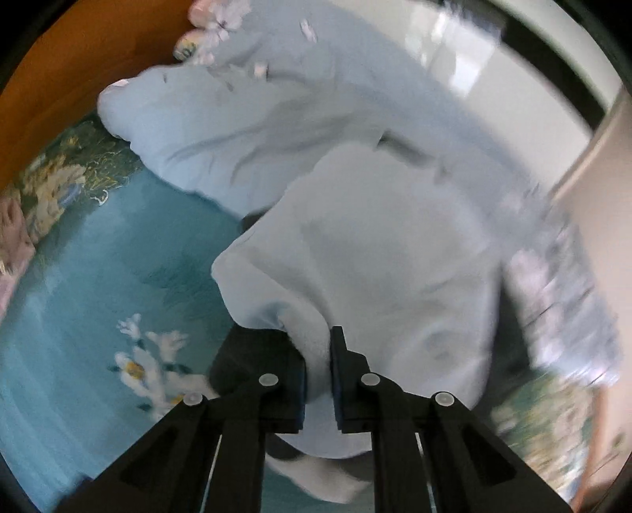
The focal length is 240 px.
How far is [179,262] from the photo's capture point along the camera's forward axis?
0.244 metres

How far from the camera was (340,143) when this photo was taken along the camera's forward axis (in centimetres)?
33.9

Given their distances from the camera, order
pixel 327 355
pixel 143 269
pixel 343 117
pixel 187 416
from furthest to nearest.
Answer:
pixel 343 117, pixel 143 269, pixel 327 355, pixel 187 416

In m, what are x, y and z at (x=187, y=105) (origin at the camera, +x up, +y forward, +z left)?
(0.234, 0.256, 0.182)

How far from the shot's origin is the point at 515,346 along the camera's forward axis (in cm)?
21.8

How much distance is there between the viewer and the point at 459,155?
0.484 metres

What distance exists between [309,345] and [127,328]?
214 millimetres

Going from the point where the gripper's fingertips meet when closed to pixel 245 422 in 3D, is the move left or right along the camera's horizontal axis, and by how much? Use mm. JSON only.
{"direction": "left", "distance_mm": 21}

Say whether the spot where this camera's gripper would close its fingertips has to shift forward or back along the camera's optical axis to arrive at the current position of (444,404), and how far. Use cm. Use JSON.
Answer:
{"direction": "back", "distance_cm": 6.7}

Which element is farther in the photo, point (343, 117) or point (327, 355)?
point (343, 117)

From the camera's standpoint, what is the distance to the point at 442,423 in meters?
0.055

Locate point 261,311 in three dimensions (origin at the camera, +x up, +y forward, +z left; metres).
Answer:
(-0.021, 0.118, 0.026)

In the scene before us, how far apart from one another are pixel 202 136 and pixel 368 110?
1.038ft

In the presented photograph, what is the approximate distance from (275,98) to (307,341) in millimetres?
352

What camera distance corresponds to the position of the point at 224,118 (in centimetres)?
27.4

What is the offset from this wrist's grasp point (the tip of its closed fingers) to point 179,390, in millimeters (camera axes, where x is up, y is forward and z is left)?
(-75, 50, 125)

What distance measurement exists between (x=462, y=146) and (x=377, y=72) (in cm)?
31.0

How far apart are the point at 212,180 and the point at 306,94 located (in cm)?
21.2

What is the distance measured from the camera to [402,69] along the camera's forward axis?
468 mm

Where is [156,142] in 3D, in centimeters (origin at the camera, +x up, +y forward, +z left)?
(19.6, 28.0, 24.4)

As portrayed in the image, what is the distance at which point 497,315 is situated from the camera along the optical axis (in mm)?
222

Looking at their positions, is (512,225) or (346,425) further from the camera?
(512,225)

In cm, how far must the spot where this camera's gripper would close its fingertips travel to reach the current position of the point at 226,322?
13.0

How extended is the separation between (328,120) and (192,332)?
358 millimetres

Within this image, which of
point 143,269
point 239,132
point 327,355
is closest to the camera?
point 327,355

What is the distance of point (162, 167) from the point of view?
0.969 ft

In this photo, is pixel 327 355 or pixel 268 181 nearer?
pixel 327 355
